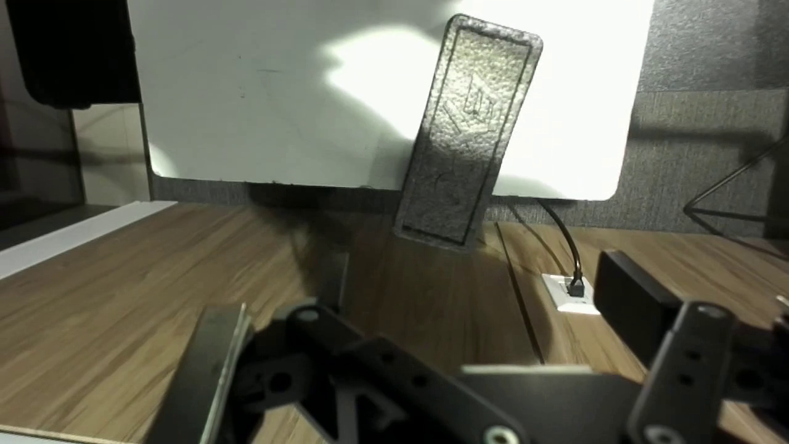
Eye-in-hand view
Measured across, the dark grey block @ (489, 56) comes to 0.051 metres.
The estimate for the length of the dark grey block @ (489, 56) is 0.132 metres.
